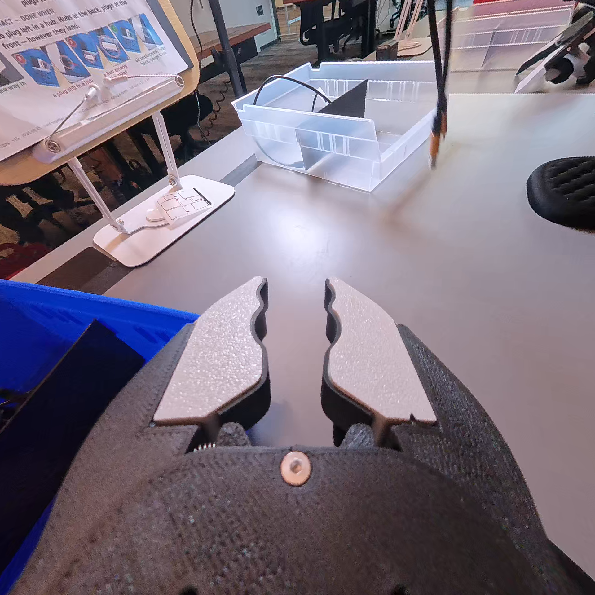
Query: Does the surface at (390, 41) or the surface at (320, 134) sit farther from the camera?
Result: surface at (390, 41)
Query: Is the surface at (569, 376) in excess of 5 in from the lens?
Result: yep
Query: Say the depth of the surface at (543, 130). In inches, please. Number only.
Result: 15.8
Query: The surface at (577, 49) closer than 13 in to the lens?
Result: nope
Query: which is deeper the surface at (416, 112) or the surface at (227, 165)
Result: surface at (227, 165)
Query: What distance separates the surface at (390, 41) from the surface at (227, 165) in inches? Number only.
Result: 30.3
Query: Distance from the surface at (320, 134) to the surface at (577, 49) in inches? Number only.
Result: 24.0
